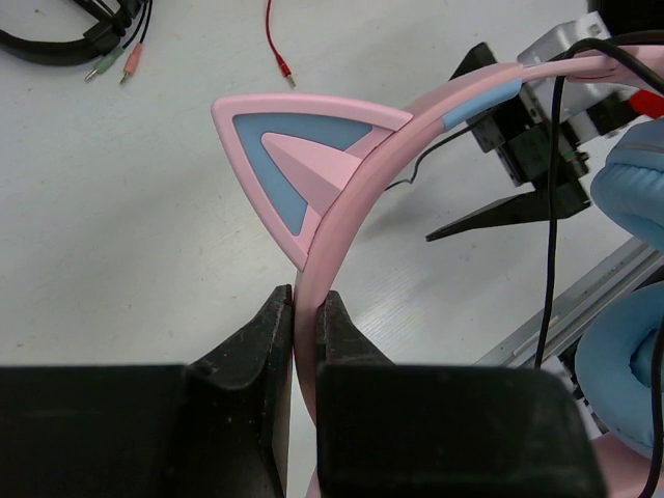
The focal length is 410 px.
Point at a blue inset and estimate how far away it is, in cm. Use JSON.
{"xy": [508, 90], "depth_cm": 10.7}
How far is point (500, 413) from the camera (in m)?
0.032
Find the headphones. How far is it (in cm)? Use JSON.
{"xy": [314, 158], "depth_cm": 11.0}
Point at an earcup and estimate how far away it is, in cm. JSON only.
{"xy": [628, 189], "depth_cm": 13.4}
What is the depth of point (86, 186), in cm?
37.7
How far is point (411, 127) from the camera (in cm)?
10.7
